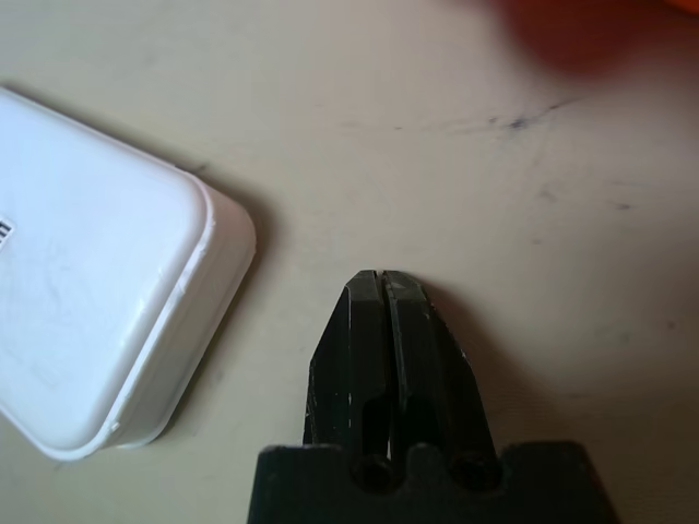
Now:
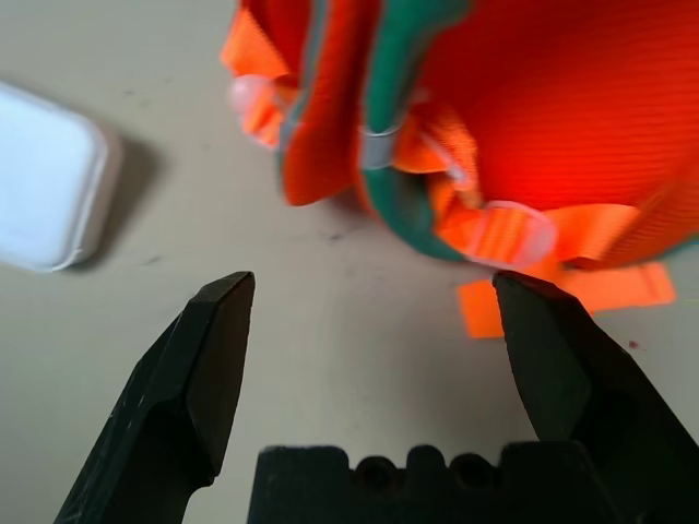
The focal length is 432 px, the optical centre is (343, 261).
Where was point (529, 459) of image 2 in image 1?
on the gripper
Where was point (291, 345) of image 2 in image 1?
hidden
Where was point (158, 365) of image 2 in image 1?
on the gripper
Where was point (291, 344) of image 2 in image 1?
hidden
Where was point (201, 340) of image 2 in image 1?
on the gripper
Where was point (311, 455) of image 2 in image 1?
on the gripper
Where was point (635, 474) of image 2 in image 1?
on the gripper
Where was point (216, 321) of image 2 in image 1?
on the gripper
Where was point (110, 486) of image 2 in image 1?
on the gripper
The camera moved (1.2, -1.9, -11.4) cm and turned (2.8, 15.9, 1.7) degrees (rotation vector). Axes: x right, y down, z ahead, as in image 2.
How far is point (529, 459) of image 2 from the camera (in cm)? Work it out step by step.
Match in image 1: it moves with the camera, so can't triangulate
Depth ≈ 6.0 cm
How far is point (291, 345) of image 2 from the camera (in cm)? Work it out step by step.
Match in image 1: hidden, so can't triangulate
Depth ≈ 23.3 cm
